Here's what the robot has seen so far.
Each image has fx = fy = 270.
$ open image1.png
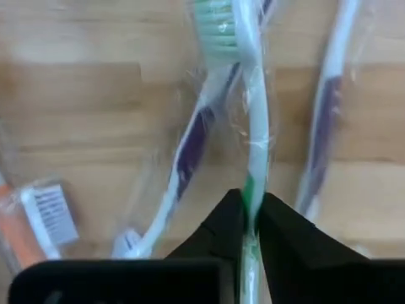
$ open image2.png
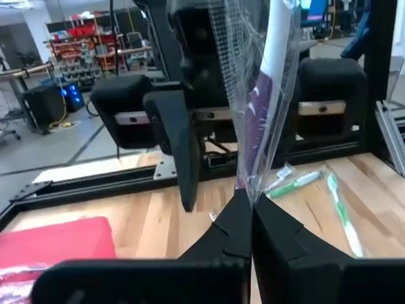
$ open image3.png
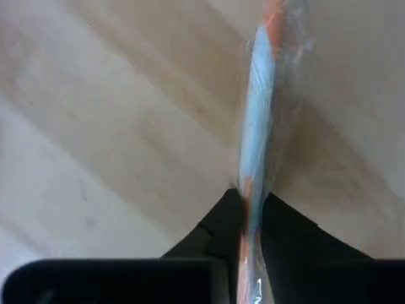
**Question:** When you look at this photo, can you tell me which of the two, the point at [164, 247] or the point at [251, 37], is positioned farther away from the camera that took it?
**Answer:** the point at [164, 247]

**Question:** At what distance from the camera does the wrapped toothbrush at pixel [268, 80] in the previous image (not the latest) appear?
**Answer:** 10.1 cm

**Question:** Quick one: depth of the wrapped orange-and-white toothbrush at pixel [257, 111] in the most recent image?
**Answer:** 9.7 cm

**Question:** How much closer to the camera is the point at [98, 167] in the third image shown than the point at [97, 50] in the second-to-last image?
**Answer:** 487.9 cm

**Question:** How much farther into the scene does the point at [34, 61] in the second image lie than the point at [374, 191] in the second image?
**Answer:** 421.6 cm

